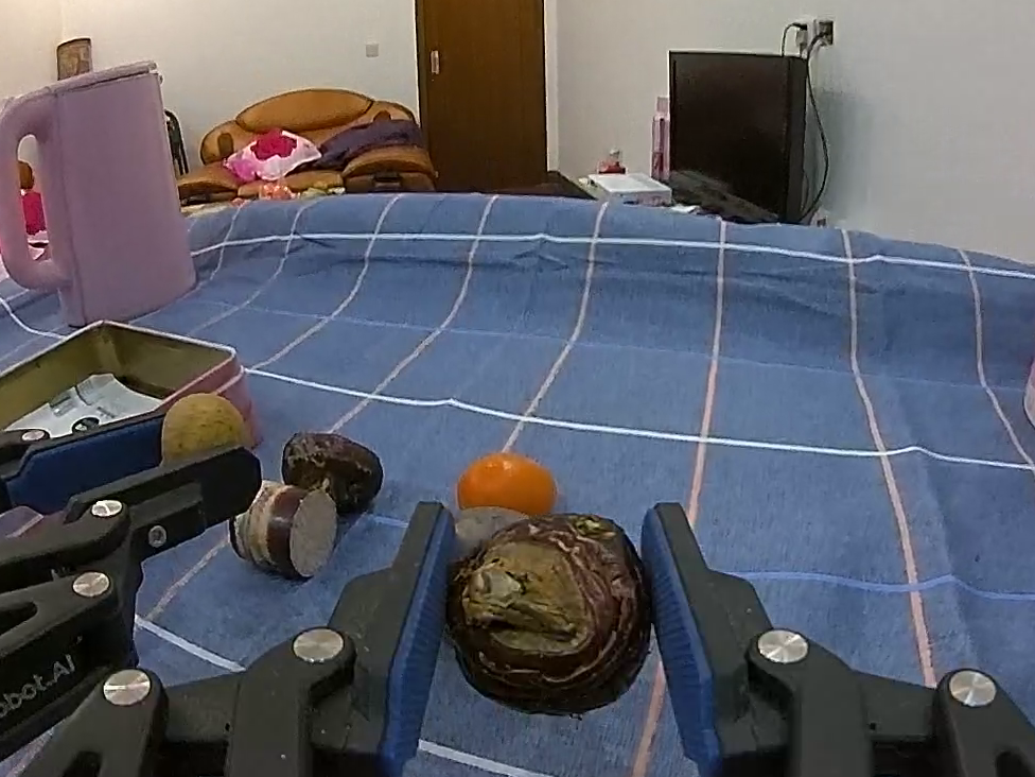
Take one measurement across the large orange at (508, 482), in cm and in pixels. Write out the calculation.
Actual size ≈ 3.6 cm
Edge pixels: (460, 478), (556, 487)
Size in the image = sqrt((556 - 460)^2 + (487 - 478)^2) = 96 px
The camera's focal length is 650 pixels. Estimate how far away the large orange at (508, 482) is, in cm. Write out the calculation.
Depth = focal length * actual size / size in the image = 650 * 3.6 / 96 = 24.4 cm
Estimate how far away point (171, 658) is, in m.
0.180
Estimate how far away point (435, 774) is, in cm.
15.2
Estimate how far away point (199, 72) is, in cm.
365.1
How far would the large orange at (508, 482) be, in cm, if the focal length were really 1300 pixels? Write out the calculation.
Depth = focal length * actual size / size in the image = 1300 * 3.6 / 96 = 48.8 cm
